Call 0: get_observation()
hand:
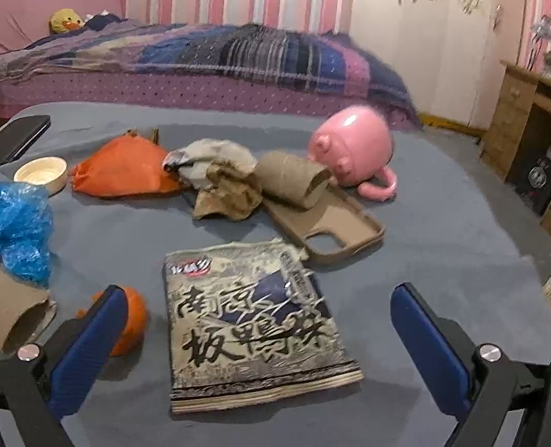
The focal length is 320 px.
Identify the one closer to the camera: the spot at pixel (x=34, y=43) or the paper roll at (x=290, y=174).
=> the paper roll at (x=290, y=174)
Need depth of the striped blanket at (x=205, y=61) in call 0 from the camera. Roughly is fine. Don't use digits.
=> ninety-eight centimetres
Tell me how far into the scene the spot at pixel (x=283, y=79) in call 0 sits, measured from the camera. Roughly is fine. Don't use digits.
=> ninety-eight centimetres
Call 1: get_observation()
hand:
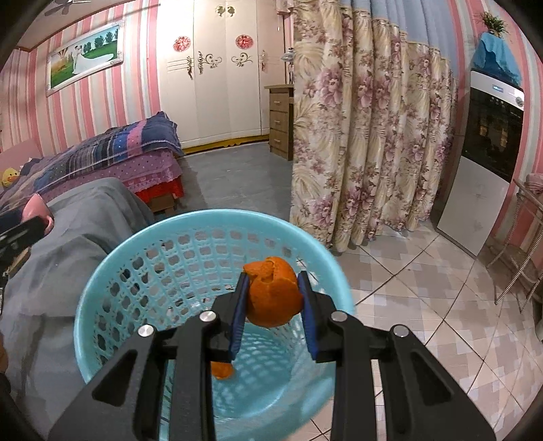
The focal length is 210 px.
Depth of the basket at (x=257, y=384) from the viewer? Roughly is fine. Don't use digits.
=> twenty-six centimetres
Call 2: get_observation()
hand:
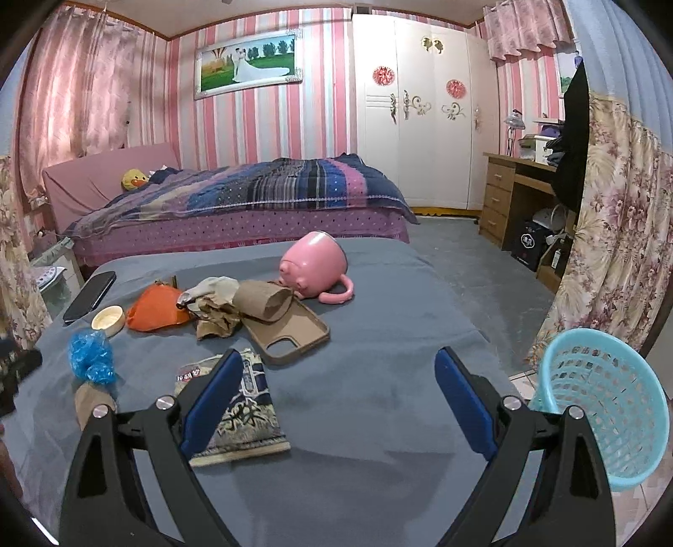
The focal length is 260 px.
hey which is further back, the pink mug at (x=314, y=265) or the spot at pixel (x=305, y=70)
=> the spot at pixel (x=305, y=70)
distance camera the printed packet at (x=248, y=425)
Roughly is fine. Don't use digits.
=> sixteen centimetres
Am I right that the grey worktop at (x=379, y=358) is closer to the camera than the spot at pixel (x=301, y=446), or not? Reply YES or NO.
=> NO
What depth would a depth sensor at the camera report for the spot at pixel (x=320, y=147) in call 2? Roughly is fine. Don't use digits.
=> two hundred seventy-one centimetres
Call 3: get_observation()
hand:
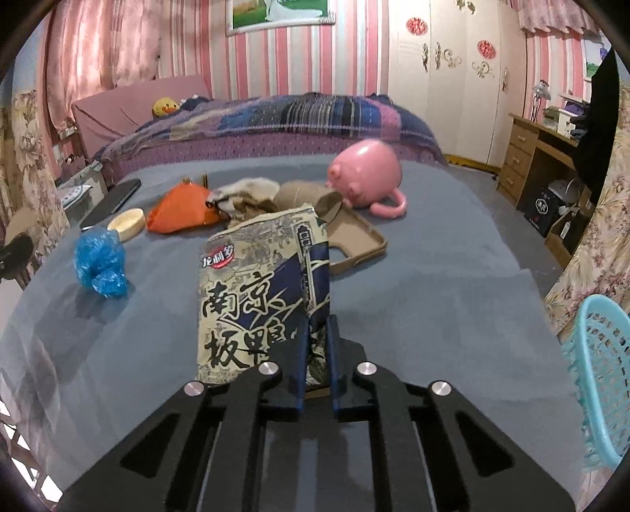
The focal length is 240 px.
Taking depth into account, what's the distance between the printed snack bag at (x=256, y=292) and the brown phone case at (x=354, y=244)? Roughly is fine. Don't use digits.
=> twelve centimetres
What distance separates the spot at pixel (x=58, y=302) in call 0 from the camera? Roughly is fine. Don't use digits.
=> seventeen centimetres
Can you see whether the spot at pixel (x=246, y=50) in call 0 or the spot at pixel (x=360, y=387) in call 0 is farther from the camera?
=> the spot at pixel (x=246, y=50) in call 0
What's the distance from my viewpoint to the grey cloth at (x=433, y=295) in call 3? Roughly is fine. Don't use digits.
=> eighteen centimetres
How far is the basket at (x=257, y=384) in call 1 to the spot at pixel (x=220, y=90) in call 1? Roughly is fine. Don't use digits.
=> two hundred sixty centimetres
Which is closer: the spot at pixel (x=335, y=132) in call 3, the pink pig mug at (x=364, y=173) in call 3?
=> the pink pig mug at (x=364, y=173) in call 3
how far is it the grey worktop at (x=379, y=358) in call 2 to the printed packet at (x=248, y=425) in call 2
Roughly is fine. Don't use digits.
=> fourteen centimetres
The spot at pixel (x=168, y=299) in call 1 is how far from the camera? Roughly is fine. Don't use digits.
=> twenty-five centimetres
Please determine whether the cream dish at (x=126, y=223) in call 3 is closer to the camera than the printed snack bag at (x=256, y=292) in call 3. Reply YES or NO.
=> NO
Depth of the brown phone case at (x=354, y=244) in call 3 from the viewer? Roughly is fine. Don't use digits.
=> twenty-two centimetres
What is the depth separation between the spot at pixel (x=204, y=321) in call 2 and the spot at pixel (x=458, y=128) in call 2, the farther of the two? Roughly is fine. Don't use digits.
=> one hundred eighty centimetres
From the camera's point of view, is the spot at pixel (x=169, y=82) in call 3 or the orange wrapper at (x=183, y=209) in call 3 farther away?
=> the spot at pixel (x=169, y=82) in call 3
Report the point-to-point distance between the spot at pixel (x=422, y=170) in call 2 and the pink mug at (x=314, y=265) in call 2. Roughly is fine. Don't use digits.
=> two hundred thirty-seven centimetres
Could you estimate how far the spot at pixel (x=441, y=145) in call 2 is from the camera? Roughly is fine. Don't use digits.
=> two hundred seventeen centimetres
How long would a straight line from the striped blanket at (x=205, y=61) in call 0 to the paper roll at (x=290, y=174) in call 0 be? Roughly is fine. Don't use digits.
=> ninety-three centimetres
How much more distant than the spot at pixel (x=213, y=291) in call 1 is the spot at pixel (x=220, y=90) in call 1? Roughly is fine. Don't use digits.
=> one hundred seventy-five centimetres
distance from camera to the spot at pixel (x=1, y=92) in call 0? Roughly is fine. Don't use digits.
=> one hundred centimetres
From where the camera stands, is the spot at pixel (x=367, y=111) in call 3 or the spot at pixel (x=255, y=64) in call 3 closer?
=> the spot at pixel (x=367, y=111) in call 3
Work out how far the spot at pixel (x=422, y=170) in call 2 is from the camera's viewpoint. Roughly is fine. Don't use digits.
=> two hundred twenty-nine centimetres
